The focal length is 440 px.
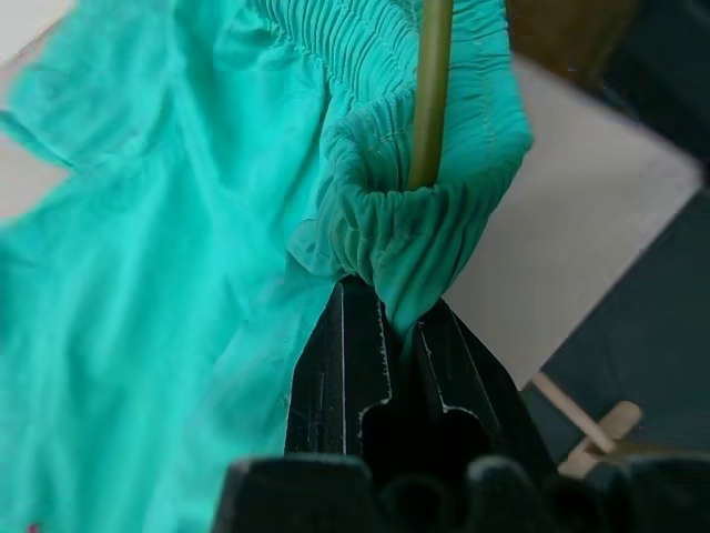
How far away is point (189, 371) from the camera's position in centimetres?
18.6

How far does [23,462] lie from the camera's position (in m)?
0.200

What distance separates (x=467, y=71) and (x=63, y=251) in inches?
8.38

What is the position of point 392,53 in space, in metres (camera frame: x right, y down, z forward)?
(0.011, -0.053, 0.109)

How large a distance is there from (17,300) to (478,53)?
0.245m

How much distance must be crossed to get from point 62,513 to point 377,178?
0.215 meters

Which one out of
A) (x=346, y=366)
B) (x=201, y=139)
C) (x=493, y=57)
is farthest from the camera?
(x=201, y=139)

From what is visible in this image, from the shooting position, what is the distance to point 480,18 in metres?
0.101

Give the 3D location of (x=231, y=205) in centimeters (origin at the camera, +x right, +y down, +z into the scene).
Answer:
(-4.7, -2.4, 17.4)

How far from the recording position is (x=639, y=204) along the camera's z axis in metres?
0.215

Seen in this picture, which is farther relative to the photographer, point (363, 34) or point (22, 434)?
point (22, 434)

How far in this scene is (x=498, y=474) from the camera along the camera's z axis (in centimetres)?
5.3

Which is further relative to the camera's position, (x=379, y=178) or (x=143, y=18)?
(x=143, y=18)

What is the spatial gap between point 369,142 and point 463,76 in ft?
0.093

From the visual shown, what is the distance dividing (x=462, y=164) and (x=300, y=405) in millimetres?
47

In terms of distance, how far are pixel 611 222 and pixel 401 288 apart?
192 mm

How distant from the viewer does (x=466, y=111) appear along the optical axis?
8.6 cm

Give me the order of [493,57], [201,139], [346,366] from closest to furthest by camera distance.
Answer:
1. [346,366]
2. [493,57]
3. [201,139]

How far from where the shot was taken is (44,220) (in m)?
0.222

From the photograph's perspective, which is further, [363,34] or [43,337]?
[43,337]

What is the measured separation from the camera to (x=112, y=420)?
0.197 metres

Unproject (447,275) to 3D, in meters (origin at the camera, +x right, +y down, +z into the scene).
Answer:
(0.016, 0.001, 0.071)

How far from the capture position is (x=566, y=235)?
8.52 inches
